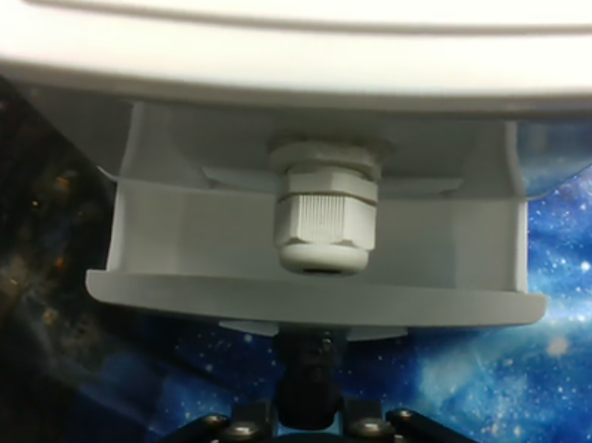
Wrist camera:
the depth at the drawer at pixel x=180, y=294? 25.7 cm
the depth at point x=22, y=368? 34.1 cm
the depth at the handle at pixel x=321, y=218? 18.4 cm
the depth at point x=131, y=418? 33.4 cm
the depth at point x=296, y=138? 18.7 cm
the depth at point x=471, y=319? 24.5 cm
